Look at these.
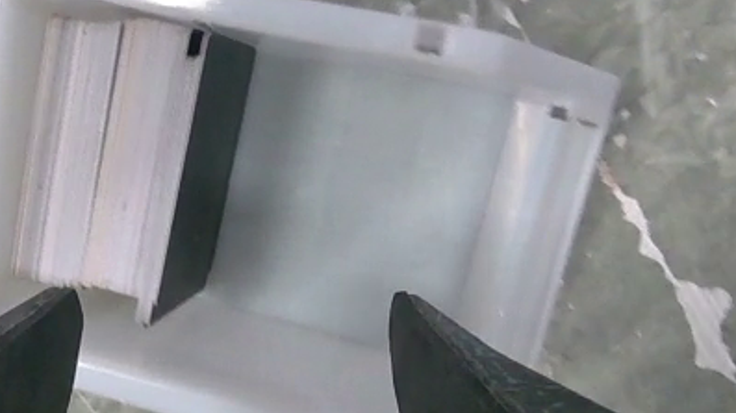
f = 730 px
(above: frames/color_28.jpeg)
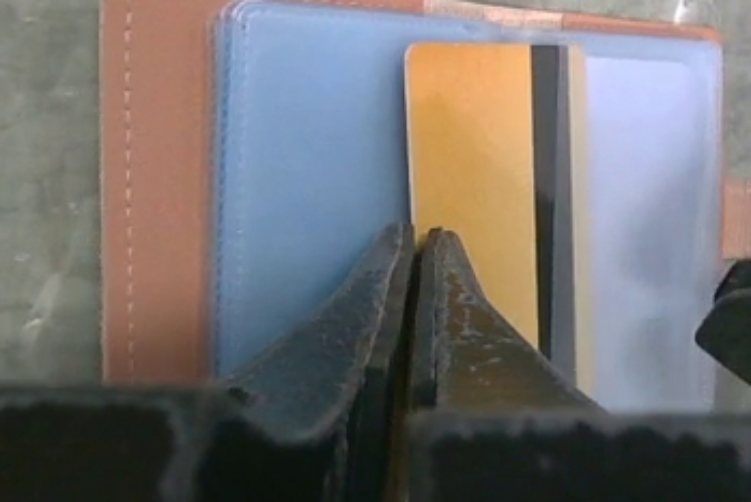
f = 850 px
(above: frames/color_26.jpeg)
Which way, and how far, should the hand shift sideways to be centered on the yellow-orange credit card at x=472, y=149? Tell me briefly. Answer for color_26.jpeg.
0.1 centimeters to the right, approximately.
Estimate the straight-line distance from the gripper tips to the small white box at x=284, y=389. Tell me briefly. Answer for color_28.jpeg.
Around 7.5 centimeters, I'd say.
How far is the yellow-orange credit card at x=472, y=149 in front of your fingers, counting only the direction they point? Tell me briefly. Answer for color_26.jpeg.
The yellow-orange credit card at x=472, y=149: 2.2 centimeters.
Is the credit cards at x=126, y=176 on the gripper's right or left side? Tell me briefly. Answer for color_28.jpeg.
Left, judging by the image.
